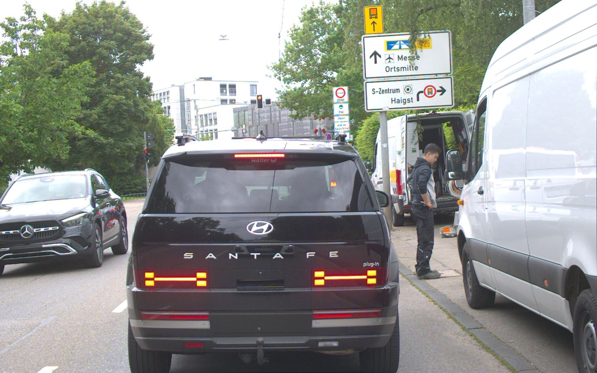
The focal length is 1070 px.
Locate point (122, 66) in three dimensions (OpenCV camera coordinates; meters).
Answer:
(-9.86, -6.54, 60.18)

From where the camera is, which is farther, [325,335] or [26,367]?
[26,367]

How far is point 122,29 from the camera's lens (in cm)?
6019

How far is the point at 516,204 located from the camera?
8486 millimetres

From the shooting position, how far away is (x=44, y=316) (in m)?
11.3

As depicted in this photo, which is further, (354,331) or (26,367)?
(26,367)

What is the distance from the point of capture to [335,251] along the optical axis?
6.69m

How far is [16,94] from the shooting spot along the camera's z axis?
34.0 meters

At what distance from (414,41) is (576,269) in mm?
17615

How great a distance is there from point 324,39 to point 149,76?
36.4ft

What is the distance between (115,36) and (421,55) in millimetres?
38562

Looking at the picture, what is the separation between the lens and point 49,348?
901 cm

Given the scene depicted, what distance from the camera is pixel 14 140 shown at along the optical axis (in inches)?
1315

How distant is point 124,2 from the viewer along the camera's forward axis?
208ft

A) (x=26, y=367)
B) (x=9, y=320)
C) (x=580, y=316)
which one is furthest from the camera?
(x=9, y=320)

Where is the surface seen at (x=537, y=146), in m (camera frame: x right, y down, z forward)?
(1.78, -0.26, 7.85)

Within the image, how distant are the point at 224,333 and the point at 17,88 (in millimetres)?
28551

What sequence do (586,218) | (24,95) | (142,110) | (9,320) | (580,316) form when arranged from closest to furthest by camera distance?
(586,218)
(580,316)
(9,320)
(24,95)
(142,110)

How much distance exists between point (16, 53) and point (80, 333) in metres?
25.3

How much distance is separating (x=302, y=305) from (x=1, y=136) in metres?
28.7

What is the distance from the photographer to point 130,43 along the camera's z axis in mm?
61317

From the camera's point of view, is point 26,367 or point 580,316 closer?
point 580,316

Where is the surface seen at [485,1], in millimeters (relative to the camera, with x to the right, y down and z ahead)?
(3675, -3512, 20714)
